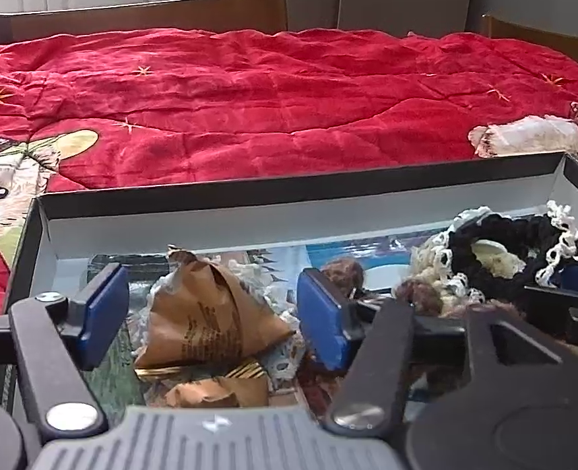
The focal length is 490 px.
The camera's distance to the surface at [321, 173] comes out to 24.5 cm.
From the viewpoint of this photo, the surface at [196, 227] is 23.1 cm away.
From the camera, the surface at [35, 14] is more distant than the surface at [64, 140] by 24.3 cm.
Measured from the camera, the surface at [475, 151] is 36.0 cm away.
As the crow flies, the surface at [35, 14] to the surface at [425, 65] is 51.3 cm.
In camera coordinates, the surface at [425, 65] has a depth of 49.0 cm.
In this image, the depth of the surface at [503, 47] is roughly 56.1 cm.
